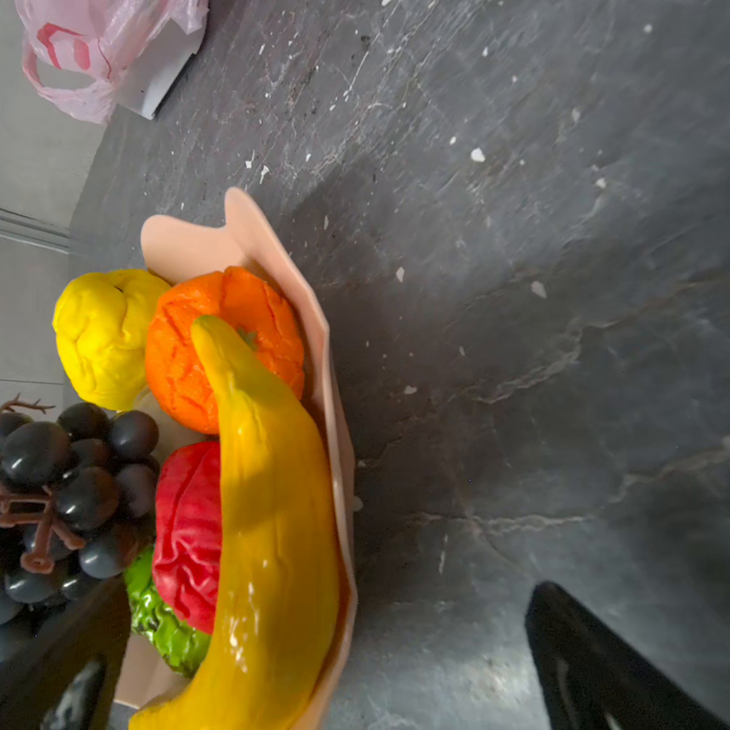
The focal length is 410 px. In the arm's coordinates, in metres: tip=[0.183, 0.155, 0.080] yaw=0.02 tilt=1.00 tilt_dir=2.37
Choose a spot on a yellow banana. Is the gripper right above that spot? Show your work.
Yellow banana: at (252, 685)
Spot straight below the gripper: (478, 544)
Offset right in the image ~ -0.017 m
Offset up in the image ~ -0.020 m
Image right, in the arm's axes = (cos(yaw), sin(yaw)) = (cos(0.02), sin(0.02)) = (1.000, 0.020)
Image up, in the arm's axes = (-sin(yaw), cos(yaw)) = (-0.020, 1.000)
Move = offset right * image right + offset up * image up = -0.017 * (1.000, 0.020) + (-0.020) * (-0.020, 1.000) = (-0.017, -0.020) m
New position = tip + move = (0.183, 0.155) + (-0.017, -0.020) = (0.166, 0.135) m
Distance to move = sqrt((-0.017)**2 + (-0.020)**2) = 0.026 m
Lined up (within 0.02 m)? 0.026 >= 0.02, so no
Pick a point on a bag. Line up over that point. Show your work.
Bag: at (89, 36)
Spot straight below the gripper: (478, 544)
Offset right in the image ~ -0.211 m
Offset up in the image ~ 0.289 m
Image right, in the arm's axes = (cos(yaw), sin(yaw)) = (cos(0.02), sin(0.02)) = (1.000, 0.020)
Image up, in the arm's axes = (-sin(yaw), cos(yaw)) = (-0.020, 1.000)
Move = offset right * image right + offset up * image up = -0.211 * (1.000, 0.020) + 0.289 * (-0.020, 1.000) = (-0.217, 0.285) m
New position = tip + move = (0.183, 0.155) + (-0.217, 0.285) = (-0.034, 0.440) m
Distance to move = sqrt((-0.217)**2 + 0.285**2) = 0.358 m
Lined up to begin with (within 0.02 m)? 0.358 >= 0.02, so no
